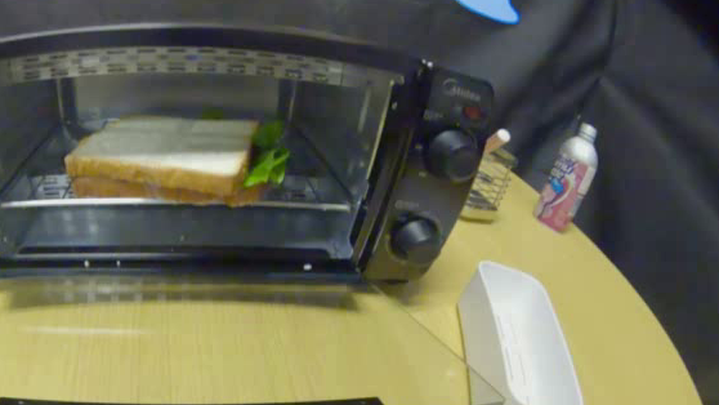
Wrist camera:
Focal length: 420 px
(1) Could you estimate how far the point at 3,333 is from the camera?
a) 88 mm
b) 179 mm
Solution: b
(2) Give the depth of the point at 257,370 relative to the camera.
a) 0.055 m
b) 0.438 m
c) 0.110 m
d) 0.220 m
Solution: d
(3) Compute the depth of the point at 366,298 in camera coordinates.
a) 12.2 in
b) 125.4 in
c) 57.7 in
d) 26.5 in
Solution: a
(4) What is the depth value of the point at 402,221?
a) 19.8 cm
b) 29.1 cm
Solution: b
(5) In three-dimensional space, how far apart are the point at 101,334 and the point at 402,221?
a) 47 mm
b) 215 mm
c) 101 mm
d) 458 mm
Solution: b
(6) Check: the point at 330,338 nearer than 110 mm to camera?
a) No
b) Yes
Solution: a
